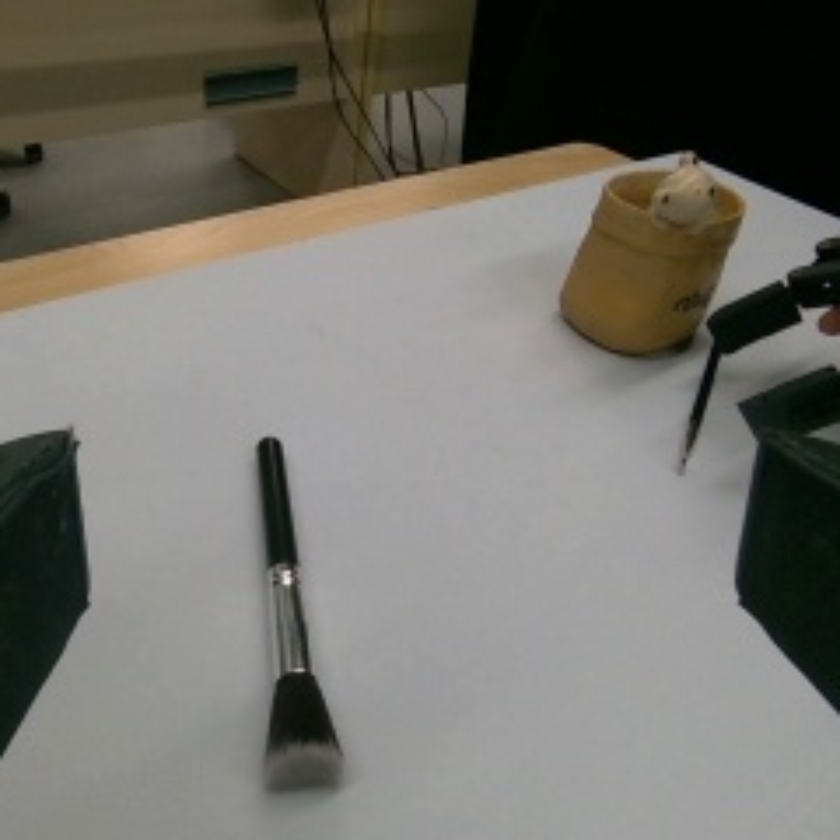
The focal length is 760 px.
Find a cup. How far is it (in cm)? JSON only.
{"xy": [649, 264], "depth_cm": 38.4}
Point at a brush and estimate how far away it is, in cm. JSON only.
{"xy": [302, 750], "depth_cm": 21.9}
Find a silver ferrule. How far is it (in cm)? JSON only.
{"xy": [288, 624], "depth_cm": 25.8}
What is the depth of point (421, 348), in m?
0.409
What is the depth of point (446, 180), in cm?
64.7
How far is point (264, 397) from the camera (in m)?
0.369
